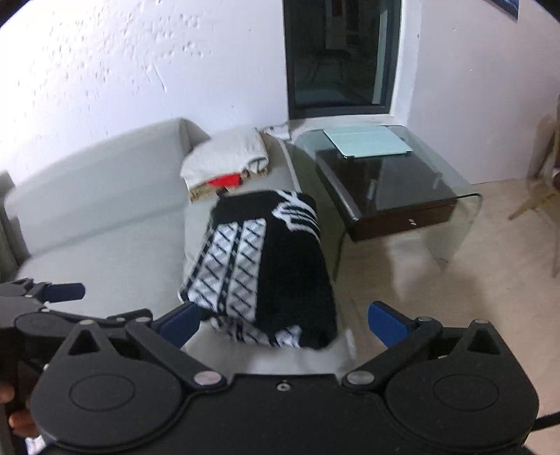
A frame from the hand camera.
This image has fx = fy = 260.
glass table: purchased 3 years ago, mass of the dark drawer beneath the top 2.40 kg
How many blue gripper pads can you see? There are two blue gripper pads.
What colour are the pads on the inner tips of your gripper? Blue
How far is point column 315, row 353 from where the picture was taken? Answer in mm. A rough figure will do. Don't use digits. Four hundred five millimetres.
Farther one, point column 438, row 145 or the folded black-and-white patterned sweater at column 273, row 266? Point column 438, row 145.
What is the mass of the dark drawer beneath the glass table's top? 2.40 kg
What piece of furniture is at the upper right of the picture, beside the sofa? It is a table with a clear glass top.
By how much does the camera's distance to point column 380, row 293 exceed its distance to point column 123, row 182? Answer in mm. A rough figure will do. Don't use digits. Two hundred millimetres.
